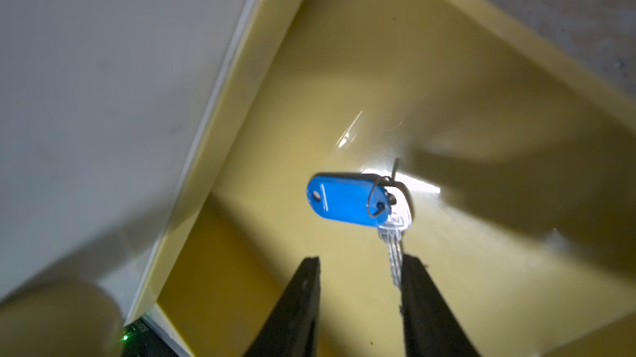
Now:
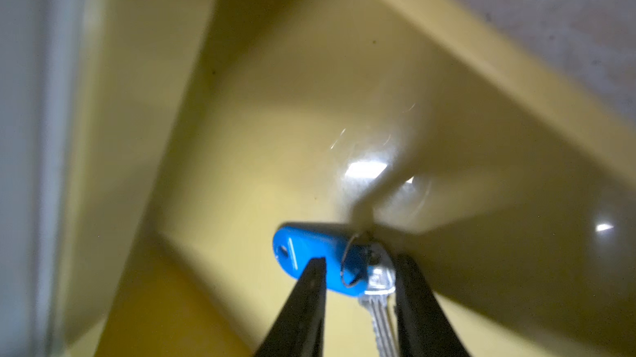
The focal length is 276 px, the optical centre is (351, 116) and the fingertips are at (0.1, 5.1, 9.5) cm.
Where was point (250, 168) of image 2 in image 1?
[290, 129]
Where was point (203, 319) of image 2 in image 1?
[242, 259]
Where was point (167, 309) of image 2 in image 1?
[216, 249]
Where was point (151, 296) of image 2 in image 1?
[203, 239]
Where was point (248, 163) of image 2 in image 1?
[289, 124]
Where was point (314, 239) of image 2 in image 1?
[343, 184]
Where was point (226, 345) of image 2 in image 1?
[261, 281]
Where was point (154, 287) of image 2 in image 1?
[205, 233]
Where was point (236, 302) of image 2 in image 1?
[271, 246]
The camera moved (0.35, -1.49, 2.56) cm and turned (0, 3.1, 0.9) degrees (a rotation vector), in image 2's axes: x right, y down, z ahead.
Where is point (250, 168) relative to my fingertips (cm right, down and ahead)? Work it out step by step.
In image 1: (290, 129)
Lens distortion: small
With the camera's turn undone = (290, 129) rotated by (0, -3.1, -0.9) degrees = (274, 130)
Shift in y = 130 - 168 = -38 px
Pixels from centre = 130 - 116 = 14 px
Depth = (focal length * move down - pixels from centre * move ahead) / shift = (276 * (-1.49) - 14 * 2.56) / (-38) = (-411.24 - 35.84) / (-38) = -447.08 / (-38) = 11.8 cm
Right of the camera = (x - centre x) * depth / focal length = (250 - 351) * 11.8 / 276 = -4.3 cm
Down from the camera = (y - centre y) * depth / focal length = (168 - 116) * 11.8 / 276 = 2.2 cm
From the fingertips = (right, down, depth) - fingertips = (-4.3, 2.2, 11.8) - (0.1, 5.1, 9.5) = (-4.4, -2.9, 2.3) cm
Would the fingertips close on that exact spot? no
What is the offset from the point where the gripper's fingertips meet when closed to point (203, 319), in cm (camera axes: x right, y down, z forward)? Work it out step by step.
In image 1: (242, 259)
Lens distortion: small
With the camera's turn undone = (242, 259) rotated by (0, -3.1, -0.9) degrees = (227, 264)
Shift in y = 264 - 319 = -55 px
Pixels from centre = 264 - 116 = 148 px
Depth = (focal length * move down - pixels from centre * move ahead) / shift = (276 * (-1.49) - 148 * 2.56) / (-55) = (-411.24 - 378.88) / (-55) = -790.12 / (-55) = 14.4 cm
Right of the camera ≈ -7.8 cm
Down from the camera ≈ 9.9 cm
From the fingertips = (right, down, depth) - fingertips = (-7.8, 9.9, 14.4) - (0.1, 5.1, 9.5) = (-7.9, 4.8, 4.9) cm
Would the fingertips close on that exact spot? no
